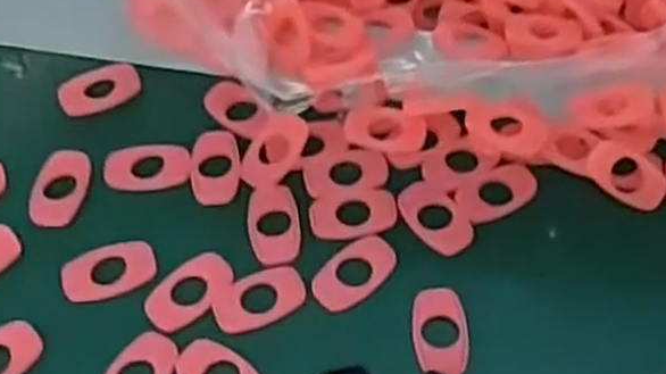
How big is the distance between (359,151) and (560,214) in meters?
0.082

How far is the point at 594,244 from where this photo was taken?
0.331 metres

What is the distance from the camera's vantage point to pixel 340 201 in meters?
0.343

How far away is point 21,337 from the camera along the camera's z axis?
32.1 cm

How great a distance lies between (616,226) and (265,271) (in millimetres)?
132

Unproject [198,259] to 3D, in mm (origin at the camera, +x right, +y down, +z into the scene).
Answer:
(-48, 26, 334)

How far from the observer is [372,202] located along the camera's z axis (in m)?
0.342

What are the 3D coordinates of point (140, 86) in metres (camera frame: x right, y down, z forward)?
(-0.080, -0.042, 0.386)

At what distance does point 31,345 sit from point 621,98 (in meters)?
0.236

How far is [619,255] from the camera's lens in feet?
1.075

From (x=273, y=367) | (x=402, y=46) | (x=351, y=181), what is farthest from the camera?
(x=402, y=46)

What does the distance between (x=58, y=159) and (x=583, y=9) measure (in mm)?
225

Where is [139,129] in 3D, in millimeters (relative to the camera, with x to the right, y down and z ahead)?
(-77, -23, 371)

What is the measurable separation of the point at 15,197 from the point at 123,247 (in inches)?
2.00

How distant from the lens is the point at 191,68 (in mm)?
392

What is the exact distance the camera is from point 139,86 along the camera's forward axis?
15.19 inches

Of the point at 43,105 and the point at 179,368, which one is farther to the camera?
the point at 43,105

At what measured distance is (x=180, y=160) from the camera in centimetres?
35.8

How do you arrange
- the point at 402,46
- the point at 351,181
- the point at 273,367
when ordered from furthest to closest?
the point at 402,46
the point at 351,181
the point at 273,367

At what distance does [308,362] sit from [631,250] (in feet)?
0.413

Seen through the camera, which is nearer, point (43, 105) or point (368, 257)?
point (368, 257)

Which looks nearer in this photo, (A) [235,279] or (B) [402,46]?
(A) [235,279]

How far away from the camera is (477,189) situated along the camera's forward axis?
1.123ft
